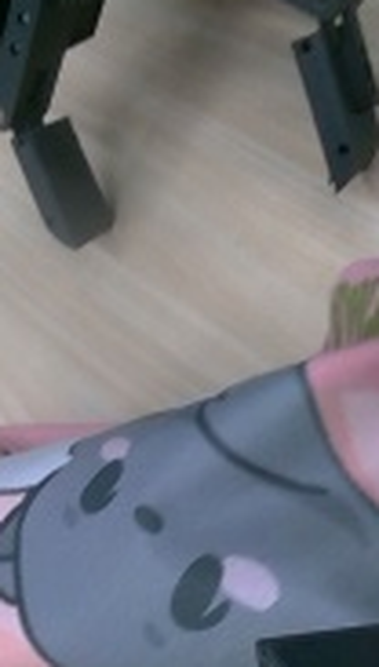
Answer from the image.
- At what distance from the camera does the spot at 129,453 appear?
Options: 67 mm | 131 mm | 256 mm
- 131 mm
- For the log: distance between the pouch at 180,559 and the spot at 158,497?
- 10 mm
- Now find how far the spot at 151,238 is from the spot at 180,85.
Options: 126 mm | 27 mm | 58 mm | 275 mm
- 58 mm
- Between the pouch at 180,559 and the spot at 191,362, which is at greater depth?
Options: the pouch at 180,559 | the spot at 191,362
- the spot at 191,362
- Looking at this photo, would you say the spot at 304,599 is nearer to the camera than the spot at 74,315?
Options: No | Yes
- Yes
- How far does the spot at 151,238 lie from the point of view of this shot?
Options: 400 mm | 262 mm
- 262 mm
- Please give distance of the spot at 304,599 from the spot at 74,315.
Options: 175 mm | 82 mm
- 175 mm
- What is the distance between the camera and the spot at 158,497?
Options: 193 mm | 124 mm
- 124 mm
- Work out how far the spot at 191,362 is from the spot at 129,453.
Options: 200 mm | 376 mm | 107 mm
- 107 mm
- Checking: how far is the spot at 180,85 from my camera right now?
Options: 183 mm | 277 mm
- 277 mm
